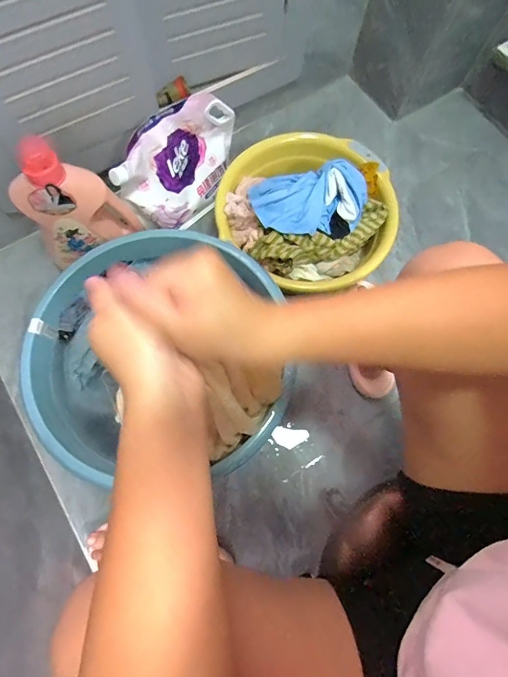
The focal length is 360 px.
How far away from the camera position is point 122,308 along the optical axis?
0.791 ft

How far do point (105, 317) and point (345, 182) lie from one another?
59.7cm

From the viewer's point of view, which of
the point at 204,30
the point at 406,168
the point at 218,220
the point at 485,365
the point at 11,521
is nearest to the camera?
the point at 485,365

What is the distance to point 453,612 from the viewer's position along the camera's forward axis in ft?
0.797

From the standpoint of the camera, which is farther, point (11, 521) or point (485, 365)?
point (11, 521)

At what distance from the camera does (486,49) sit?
0.920m

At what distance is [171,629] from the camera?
198mm

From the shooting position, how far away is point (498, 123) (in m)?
1.000

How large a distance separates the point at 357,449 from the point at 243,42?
961 mm

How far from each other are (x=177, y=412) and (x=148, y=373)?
0.104 feet

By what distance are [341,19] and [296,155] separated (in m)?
0.407

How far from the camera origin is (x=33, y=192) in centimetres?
59.4

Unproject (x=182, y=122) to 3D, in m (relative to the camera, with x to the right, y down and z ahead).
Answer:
(-0.140, -0.424, 0.712)

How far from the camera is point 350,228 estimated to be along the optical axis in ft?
2.400

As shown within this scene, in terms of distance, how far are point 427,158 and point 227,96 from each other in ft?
2.078

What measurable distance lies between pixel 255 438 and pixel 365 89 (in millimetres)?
1035

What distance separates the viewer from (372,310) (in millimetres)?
264

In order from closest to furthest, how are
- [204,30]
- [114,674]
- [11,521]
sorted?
1. [114,674]
2. [11,521]
3. [204,30]

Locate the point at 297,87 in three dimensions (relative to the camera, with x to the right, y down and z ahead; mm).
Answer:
(119, -683, 991)

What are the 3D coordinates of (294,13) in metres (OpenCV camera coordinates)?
(0.091, -0.726, 0.812)

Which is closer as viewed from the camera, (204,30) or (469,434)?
(469,434)

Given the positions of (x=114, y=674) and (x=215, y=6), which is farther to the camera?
(x=215, y=6)

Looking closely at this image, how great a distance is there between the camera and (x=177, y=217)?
84.3 cm
